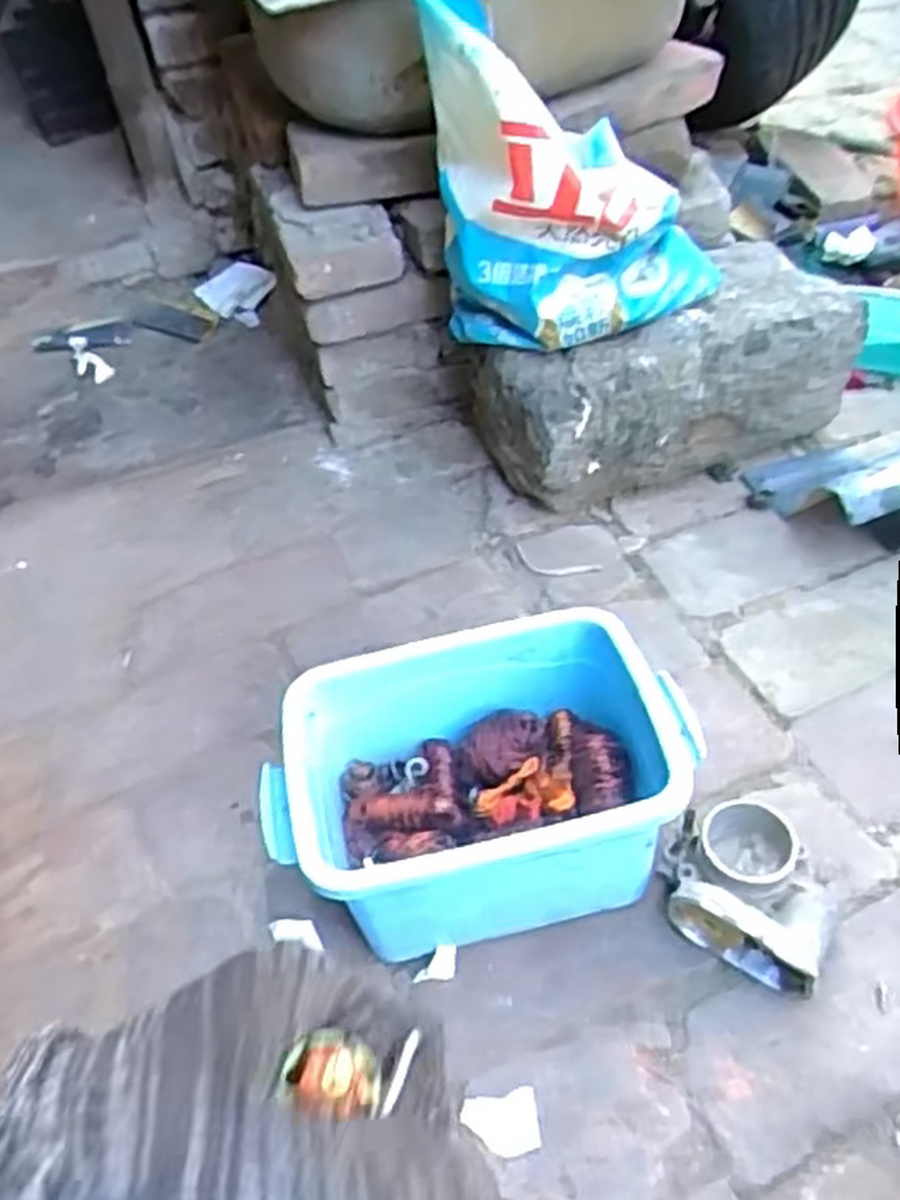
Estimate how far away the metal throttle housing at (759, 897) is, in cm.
67.7
